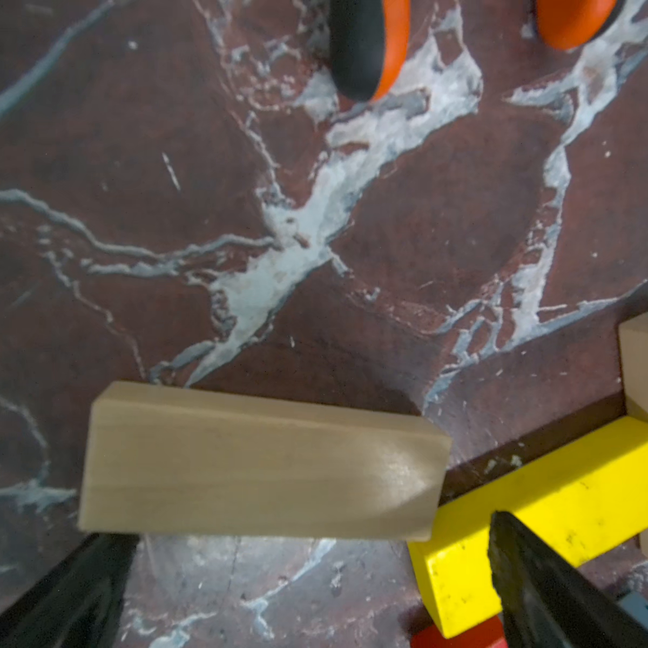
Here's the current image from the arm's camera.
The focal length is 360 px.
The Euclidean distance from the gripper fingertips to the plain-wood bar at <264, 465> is 2.2 centimeters.
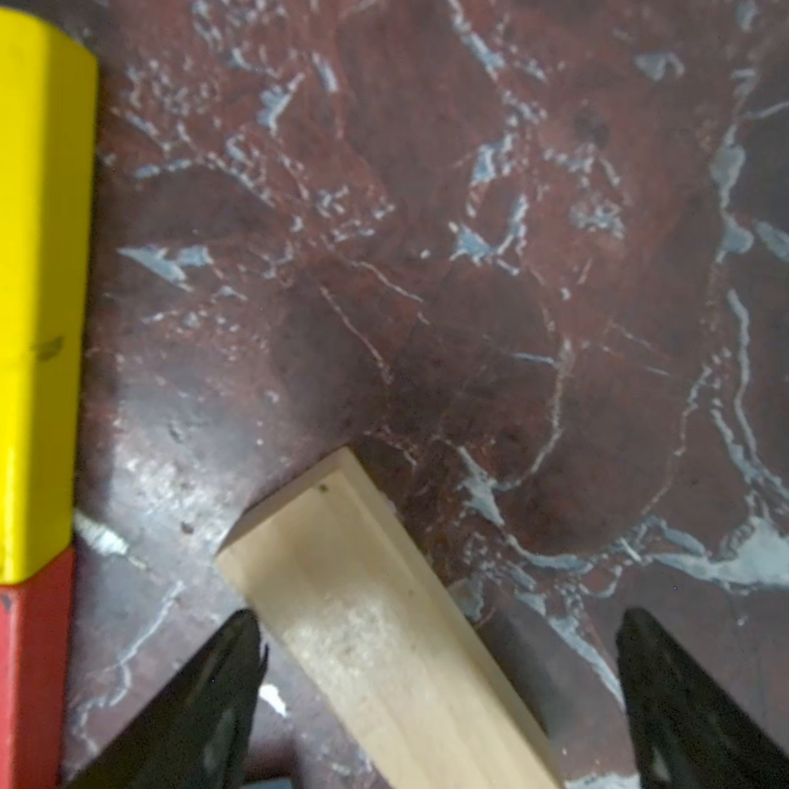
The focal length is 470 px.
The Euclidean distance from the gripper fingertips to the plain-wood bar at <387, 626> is 1.1 centimeters.
